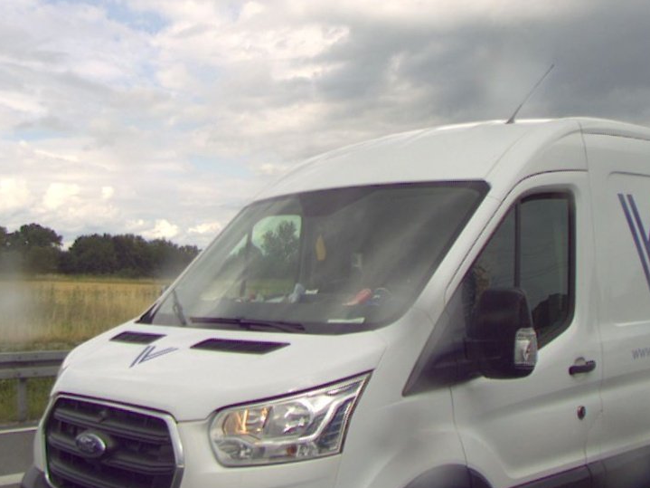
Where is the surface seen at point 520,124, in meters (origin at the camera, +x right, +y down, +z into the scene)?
(1.00, -0.59, 4.84)

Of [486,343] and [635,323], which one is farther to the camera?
[635,323]

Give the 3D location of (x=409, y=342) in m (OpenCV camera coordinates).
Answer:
(0.33, 0.38, 3.58)

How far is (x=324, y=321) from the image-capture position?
3918mm

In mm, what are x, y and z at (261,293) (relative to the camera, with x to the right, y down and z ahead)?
(-350, 268, 4944)

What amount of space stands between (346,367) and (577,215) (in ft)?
5.77

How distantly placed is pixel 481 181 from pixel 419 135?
0.99 meters

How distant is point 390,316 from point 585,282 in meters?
1.39

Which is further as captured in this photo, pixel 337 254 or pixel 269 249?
pixel 337 254

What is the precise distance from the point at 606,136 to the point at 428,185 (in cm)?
97

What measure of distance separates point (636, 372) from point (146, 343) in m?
2.47

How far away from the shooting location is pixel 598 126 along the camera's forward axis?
4653 mm

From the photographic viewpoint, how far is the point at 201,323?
4.43 meters

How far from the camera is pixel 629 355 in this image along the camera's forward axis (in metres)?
4.61

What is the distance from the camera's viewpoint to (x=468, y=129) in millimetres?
4989

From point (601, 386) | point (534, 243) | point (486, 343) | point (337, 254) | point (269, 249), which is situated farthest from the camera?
point (337, 254)

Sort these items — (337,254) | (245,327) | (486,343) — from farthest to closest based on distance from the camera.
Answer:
1. (337,254)
2. (245,327)
3. (486,343)

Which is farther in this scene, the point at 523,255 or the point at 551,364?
the point at 523,255

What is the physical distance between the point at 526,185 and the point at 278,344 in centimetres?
136

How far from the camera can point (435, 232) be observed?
551 cm

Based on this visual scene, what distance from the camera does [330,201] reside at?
5.12 meters

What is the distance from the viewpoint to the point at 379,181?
15.8 feet

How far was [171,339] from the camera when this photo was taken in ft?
14.0
